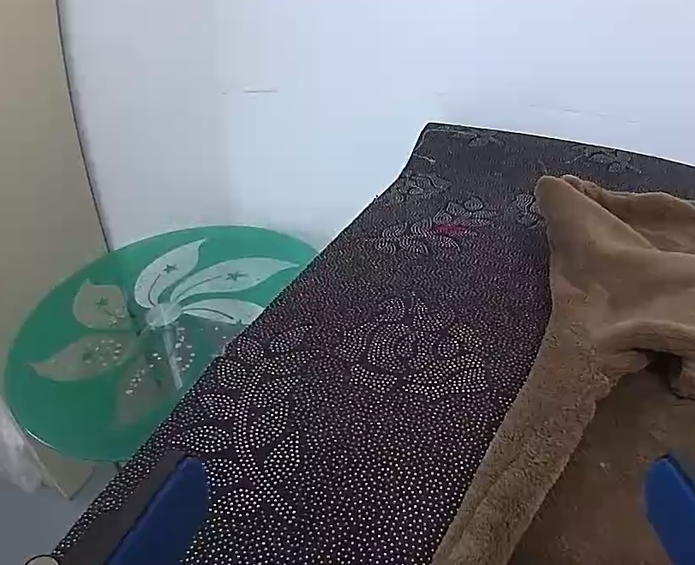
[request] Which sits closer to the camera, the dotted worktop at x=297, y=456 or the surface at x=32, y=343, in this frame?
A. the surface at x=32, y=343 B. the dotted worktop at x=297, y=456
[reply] B.
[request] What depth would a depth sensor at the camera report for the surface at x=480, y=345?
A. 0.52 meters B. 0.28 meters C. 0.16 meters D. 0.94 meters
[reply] B.
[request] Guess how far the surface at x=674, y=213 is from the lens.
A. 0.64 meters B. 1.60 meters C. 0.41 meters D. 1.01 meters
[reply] C.
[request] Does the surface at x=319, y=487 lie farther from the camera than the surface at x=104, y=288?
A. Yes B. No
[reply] B.
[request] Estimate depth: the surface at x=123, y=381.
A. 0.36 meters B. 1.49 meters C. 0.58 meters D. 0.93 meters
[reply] C.
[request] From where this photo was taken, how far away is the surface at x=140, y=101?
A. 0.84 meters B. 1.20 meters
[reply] A.
